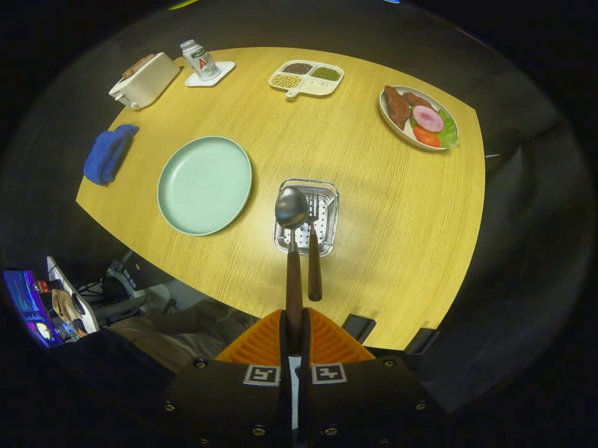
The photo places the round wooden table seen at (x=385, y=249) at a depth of 0.343 metres.
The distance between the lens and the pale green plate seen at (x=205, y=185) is 0.359 metres.
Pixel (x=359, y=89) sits 0.373 metres from the camera.
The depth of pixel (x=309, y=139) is 0.365 metres.
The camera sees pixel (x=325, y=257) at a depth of 0.346 metres.
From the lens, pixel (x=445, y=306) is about 0.326 metres away.
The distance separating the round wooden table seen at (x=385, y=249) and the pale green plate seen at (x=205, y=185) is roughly 0.362 metres.
